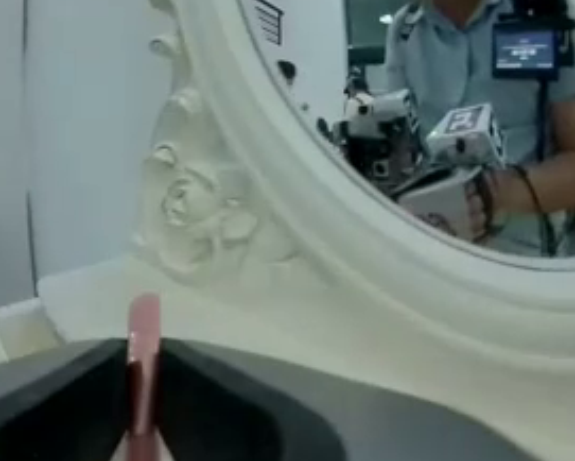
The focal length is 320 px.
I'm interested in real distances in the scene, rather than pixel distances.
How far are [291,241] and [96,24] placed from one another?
18.13 inches

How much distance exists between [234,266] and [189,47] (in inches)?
7.56

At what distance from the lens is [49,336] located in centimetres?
24.6

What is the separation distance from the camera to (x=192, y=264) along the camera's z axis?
11.73 inches

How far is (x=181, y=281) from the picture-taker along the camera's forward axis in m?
0.309

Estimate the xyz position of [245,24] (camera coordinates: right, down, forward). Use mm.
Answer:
(-23, -166, 234)

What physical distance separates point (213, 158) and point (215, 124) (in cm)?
3.0

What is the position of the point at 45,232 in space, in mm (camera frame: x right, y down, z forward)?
(-573, 22, 627)

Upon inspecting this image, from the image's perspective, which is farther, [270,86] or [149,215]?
[149,215]

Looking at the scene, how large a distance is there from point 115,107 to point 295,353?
0.396m

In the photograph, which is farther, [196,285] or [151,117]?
[151,117]

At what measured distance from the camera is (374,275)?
0.688 ft

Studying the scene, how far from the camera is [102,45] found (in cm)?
38.3

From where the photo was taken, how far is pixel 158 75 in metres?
0.341

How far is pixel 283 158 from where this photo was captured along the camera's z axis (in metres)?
0.221

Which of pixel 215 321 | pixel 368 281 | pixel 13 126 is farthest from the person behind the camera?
pixel 13 126

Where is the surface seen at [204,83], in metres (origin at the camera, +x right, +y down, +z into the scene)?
(-0.060, -0.118, 0.238)

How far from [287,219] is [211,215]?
72mm

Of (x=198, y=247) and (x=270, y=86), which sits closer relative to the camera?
(x=270, y=86)

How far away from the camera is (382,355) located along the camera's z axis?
229mm

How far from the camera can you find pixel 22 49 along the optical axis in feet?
1.759

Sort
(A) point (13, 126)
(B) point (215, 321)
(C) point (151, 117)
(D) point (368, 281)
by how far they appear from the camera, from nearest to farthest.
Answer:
(D) point (368, 281), (B) point (215, 321), (C) point (151, 117), (A) point (13, 126)

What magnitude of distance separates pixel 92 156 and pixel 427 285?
1.635ft
